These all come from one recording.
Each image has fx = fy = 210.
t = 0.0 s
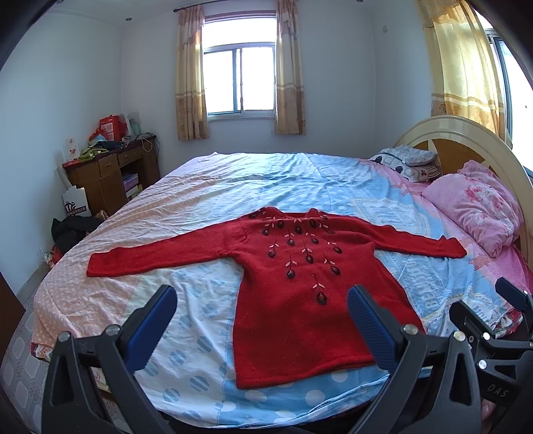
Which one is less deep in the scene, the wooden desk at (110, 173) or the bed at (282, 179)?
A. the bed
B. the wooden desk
A
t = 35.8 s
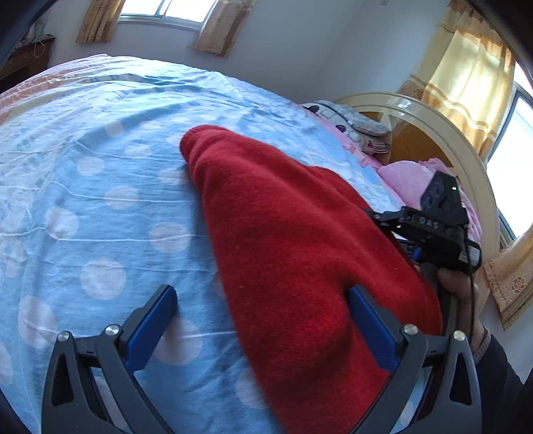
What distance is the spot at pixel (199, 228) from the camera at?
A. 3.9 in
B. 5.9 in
B
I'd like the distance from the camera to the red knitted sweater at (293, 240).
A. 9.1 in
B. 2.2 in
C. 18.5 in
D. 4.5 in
D
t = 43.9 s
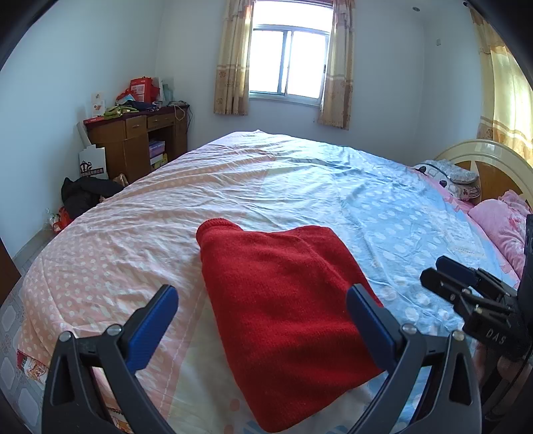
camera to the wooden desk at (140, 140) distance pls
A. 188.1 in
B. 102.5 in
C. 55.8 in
C
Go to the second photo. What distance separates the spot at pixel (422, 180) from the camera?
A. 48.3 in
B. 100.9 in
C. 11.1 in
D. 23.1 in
D
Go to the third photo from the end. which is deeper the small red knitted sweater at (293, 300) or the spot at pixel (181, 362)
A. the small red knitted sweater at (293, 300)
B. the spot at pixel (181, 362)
A
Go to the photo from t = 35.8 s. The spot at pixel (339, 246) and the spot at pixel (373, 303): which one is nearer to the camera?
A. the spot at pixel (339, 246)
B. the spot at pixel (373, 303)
B
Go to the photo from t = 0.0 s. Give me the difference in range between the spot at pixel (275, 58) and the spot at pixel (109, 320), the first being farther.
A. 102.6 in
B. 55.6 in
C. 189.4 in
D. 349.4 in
B
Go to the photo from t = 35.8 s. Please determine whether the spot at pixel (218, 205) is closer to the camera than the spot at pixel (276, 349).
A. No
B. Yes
A
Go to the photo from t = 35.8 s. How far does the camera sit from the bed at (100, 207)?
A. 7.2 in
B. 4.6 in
B
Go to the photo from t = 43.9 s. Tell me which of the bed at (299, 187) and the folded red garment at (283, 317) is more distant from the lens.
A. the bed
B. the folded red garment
A
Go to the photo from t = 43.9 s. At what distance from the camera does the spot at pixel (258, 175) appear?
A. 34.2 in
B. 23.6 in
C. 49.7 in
B
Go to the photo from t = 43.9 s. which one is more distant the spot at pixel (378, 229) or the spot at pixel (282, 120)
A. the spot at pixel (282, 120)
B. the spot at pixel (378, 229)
A
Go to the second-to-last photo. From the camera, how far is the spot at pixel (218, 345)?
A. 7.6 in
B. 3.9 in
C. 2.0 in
B
